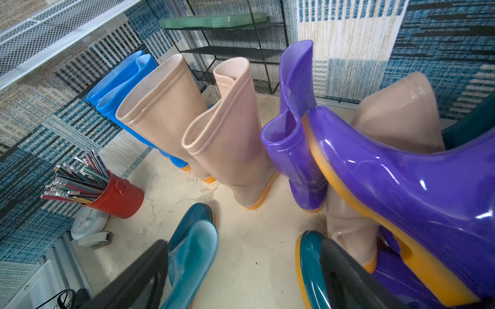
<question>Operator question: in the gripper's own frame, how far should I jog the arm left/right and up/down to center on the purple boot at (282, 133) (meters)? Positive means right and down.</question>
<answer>0.037, -0.025</answer>
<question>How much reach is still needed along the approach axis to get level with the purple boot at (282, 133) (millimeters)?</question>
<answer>104</answer>
